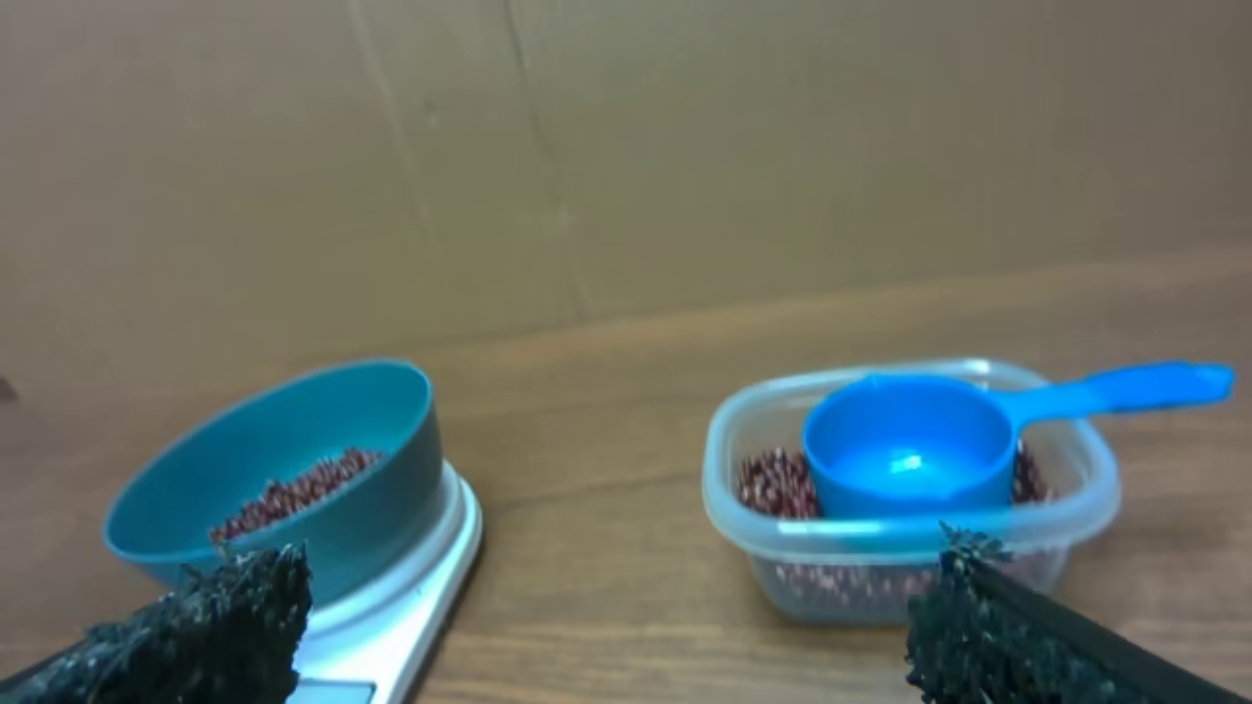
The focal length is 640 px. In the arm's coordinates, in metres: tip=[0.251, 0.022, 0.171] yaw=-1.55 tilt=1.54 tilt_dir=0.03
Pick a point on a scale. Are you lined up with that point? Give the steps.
Scale: pixel (435, 573)
Where the gripper would land if lowered vertically: below the picture
Error right in the picture ≈ -0.137 m
Error up in the picture ≈ 0.181 m
Picture right, in the arm's axes = (cos(yaw), sin(yaw)) = (cos(-1.55), sin(-1.55)) = (0.021, -1.000)
Picture up, in the arm's axes = (-sin(yaw), cos(yaw)) = (1.000, 0.021)
Move = error right × picture right + error up × picture up = -0.137 × (0.021, -1.000) + 0.181 × (1.000, 0.021) = (0.178, 0.141) m
Goal = tip + move = (0.251, 0.022) + (0.178, 0.141) = (0.429, 0.163) m
Distance to move = √(0.178² + 0.141²) = 0.227 m
Lined up (within 0.02 m)? 0.227 ≥ 0.02, so no
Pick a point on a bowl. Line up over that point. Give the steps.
Bowl: pixel (294, 470)
Where the gripper would land if lowered vertically: below the picture
Error right in the picture ≈ -0.247 m
Error up in the picture ≈ 0.261 m
Picture right, in the arm's axes = (cos(yaw), sin(yaw)) = (cos(-1.55), sin(-1.55)) = (0.021, -1.000)
Picture up, in the arm's axes = (-sin(yaw), cos(yaw)) = (1.000, 0.021)
Move = error right × picture right + error up × picture up = -0.247 × (0.021, -1.000) + 0.261 × (1.000, 0.021) = (0.256, 0.252) m
Goal = tip + move = (0.251, 0.022) + (0.256, 0.252) = (0.507, 0.274) m
Distance to move = √(0.256² + 0.252²) = 0.359 m
Already lined up (within 0.02 m)? 0.359 ≥ 0.02, so no
